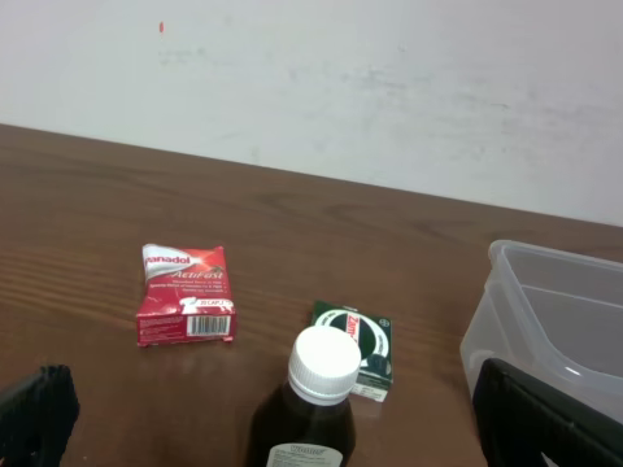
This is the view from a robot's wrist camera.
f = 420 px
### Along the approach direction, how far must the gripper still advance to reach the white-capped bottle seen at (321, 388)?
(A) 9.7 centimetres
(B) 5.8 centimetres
(B)

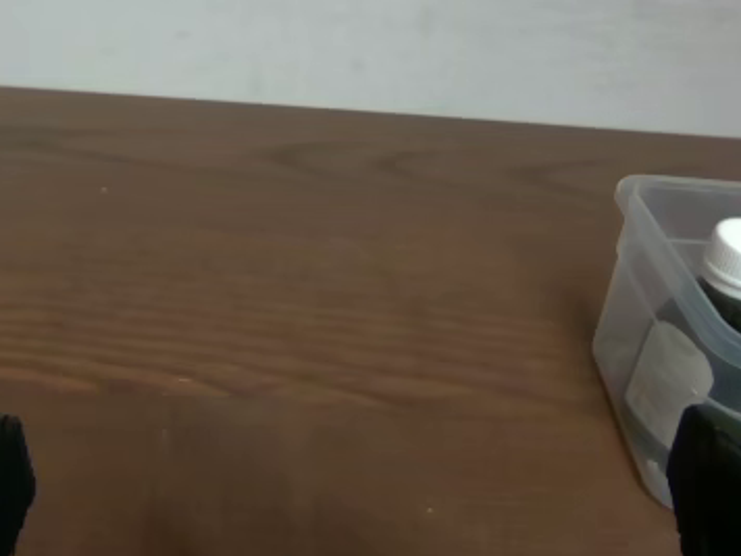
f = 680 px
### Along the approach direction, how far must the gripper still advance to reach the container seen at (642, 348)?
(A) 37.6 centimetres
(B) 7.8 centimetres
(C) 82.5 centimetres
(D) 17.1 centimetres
(D)

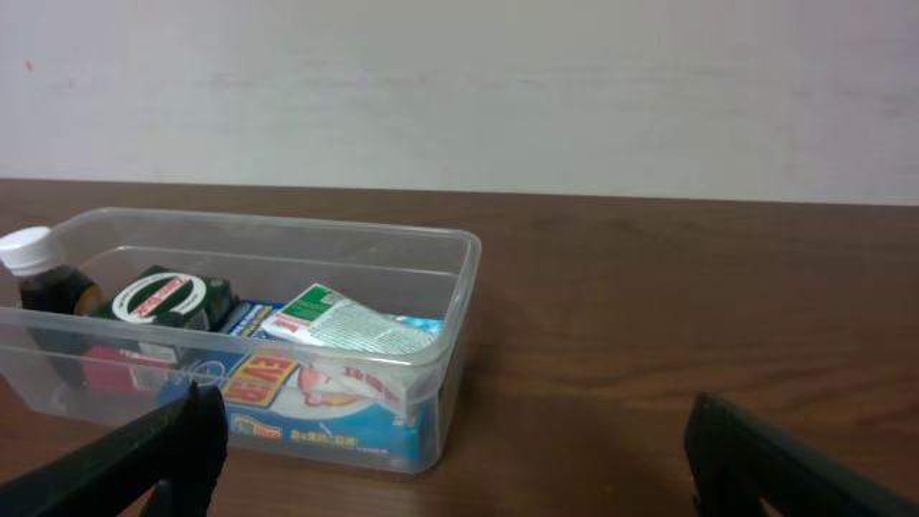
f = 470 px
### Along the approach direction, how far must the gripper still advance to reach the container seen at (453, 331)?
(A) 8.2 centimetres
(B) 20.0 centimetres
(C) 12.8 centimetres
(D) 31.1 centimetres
(C)

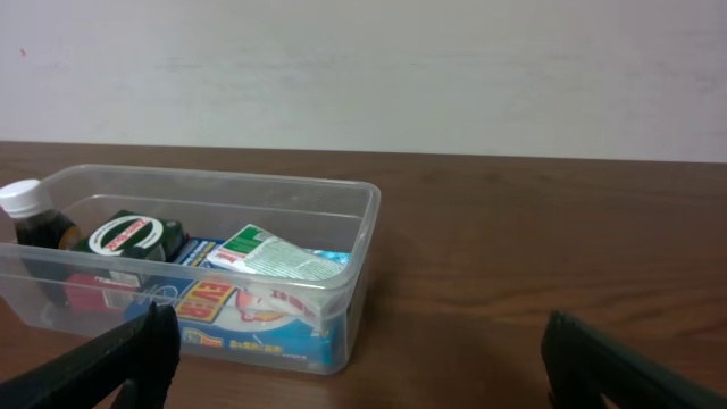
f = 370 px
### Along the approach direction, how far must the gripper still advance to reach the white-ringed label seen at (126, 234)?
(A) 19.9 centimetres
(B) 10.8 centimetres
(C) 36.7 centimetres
(A)

